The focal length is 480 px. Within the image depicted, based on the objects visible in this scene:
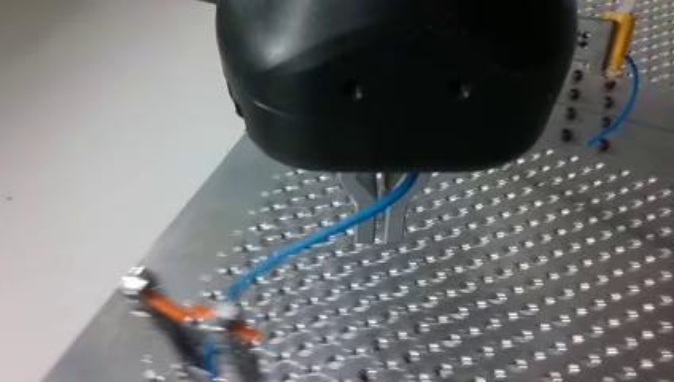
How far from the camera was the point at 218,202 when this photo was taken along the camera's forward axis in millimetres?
366

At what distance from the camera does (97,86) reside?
1.545ft

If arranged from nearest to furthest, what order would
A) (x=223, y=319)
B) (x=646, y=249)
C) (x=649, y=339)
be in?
(x=223, y=319) < (x=649, y=339) < (x=646, y=249)

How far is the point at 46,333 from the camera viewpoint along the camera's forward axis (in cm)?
30.3

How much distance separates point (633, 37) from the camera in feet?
1.686

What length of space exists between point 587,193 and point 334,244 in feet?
0.657

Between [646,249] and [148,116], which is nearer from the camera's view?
[646,249]

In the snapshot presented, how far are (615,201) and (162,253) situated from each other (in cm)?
33.6

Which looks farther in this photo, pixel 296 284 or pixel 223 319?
pixel 296 284

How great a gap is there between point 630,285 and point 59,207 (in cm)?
41.2

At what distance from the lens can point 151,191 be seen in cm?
37.7

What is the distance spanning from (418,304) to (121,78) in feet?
1.205

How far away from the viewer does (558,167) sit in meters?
0.391

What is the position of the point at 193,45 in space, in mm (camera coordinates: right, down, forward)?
(-158, -167, 518)

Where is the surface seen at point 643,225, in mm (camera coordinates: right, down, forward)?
(220, 17, 354)

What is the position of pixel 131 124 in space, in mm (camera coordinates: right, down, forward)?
(-186, -68, 431)

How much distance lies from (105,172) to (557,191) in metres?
0.358

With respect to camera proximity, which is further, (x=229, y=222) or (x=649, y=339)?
(x=229, y=222)

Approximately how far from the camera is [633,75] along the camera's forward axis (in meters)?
0.467

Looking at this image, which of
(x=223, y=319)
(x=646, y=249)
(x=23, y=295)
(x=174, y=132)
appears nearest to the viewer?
(x=223, y=319)

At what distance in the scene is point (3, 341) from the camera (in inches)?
11.80

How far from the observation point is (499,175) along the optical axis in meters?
0.385

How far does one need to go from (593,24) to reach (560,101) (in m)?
0.232
